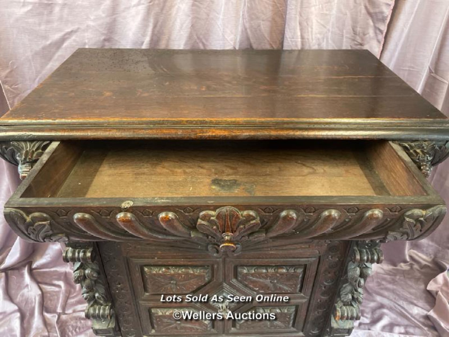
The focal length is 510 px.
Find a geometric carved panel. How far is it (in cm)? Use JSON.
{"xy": [174, 279], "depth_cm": 120.1}
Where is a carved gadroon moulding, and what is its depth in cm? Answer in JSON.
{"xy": [224, 227], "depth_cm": 88.9}
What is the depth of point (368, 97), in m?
1.093
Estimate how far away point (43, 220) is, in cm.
87.1
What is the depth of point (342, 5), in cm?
138.6
